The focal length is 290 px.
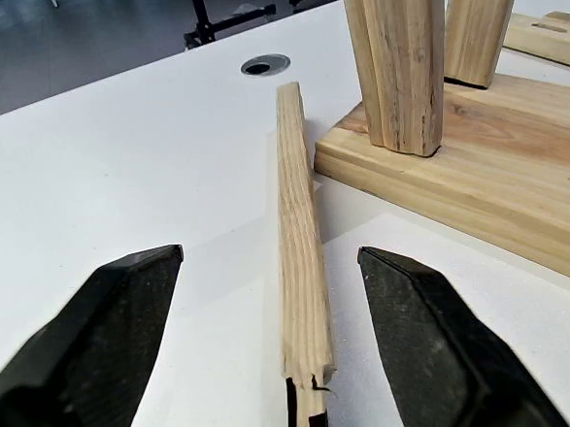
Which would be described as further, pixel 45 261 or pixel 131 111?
pixel 131 111

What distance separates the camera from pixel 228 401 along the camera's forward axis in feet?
0.42

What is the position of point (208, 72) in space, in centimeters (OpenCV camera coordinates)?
(-9.4, -17.2, 36.8)

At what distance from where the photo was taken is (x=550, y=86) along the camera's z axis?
0.21m

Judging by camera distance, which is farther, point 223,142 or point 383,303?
point 223,142

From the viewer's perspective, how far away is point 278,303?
15.6 cm

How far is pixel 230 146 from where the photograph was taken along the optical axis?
0.26 meters

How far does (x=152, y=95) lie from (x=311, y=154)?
0.22 m

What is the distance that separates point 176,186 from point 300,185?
11.5 centimetres

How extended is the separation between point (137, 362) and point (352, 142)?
174mm

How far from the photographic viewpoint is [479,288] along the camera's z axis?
14.9cm

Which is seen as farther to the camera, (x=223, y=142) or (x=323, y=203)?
(x=223, y=142)

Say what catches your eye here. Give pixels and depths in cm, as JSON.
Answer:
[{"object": "loose leg", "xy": [296, 198], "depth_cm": 15.9}]

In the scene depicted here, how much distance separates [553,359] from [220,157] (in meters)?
0.24

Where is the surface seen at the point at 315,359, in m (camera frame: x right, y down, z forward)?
(0.011, 0.052, 0.102)

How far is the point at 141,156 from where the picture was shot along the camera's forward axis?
0.869 feet

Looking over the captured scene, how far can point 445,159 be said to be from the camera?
0.17 m

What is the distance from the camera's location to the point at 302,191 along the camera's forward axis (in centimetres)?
16.1
